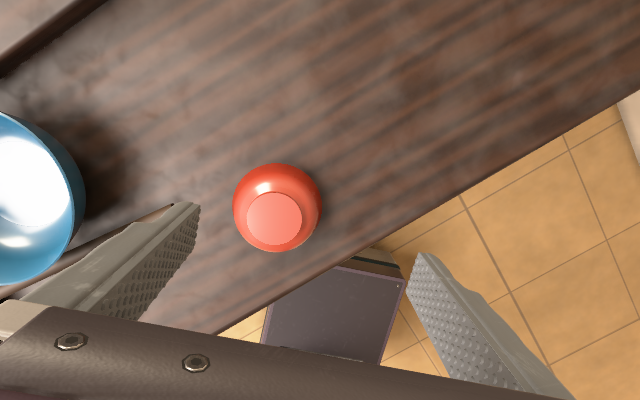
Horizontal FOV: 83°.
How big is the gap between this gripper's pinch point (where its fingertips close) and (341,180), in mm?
200

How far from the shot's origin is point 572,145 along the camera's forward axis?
1260mm

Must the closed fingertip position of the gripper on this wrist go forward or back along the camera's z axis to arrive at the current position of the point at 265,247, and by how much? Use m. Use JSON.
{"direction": "forward", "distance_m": 0.174}

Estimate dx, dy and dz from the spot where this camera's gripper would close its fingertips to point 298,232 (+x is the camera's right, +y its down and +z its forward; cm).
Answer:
(-1.5, 0.6, 16.7)

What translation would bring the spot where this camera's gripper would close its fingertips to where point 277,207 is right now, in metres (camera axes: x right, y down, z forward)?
(-0.033, -0.018, 0.155)

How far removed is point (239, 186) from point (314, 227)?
0.280ft

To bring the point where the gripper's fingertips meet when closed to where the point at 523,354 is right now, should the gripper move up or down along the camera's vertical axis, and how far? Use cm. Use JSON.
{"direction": "down", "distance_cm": 2.2}

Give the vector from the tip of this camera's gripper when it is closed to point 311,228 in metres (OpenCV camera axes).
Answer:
(-0.002, 0.003, 0.175)

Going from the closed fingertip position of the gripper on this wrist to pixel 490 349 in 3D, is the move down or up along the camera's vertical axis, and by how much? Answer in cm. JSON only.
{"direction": "down", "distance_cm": 2.1}

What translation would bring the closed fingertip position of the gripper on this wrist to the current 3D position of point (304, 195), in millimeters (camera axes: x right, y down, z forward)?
(-9, -30, 163)

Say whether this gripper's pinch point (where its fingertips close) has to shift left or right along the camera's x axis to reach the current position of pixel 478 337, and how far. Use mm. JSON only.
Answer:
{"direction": "right", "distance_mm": 59}

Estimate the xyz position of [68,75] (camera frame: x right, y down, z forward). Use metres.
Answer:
(-0.235, -0.117, 0.339)

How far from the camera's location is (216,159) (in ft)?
1.20

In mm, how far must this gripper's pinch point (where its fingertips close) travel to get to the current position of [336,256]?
219

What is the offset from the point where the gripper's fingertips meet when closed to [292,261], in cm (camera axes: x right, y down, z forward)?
(-2.4, 4.2, 21.4)

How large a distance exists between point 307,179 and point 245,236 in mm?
83

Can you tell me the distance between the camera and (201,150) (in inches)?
14.26

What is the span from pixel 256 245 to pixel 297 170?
0.09 meters

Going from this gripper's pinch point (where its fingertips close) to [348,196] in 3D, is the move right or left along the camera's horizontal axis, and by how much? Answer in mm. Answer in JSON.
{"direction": "right", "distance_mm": 36}

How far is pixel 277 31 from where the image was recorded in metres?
0.34
